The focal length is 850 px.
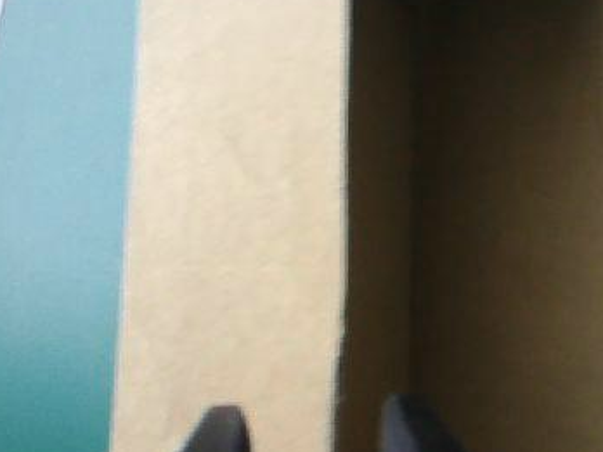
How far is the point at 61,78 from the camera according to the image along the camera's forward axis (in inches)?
23.91

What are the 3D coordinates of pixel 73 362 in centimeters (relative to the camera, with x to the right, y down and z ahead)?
(-14.6, 8.8, 54.9)

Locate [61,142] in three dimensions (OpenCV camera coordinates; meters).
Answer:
(-0.166, -0.057, 0.594)

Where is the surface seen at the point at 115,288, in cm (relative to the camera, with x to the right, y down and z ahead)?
(-11.7, 3.9, 53.9)

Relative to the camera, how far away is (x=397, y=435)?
10.2 centimetres

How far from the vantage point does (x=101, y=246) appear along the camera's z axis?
1.816 feet

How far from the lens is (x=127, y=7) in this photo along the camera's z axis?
581 mm

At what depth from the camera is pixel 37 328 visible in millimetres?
574

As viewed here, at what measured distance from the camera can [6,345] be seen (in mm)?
590

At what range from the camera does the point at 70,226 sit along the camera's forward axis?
22.60 inches

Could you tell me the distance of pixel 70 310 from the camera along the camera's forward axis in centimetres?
56.0

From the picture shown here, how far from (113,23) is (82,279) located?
0.576 feet

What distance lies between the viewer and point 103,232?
554mm
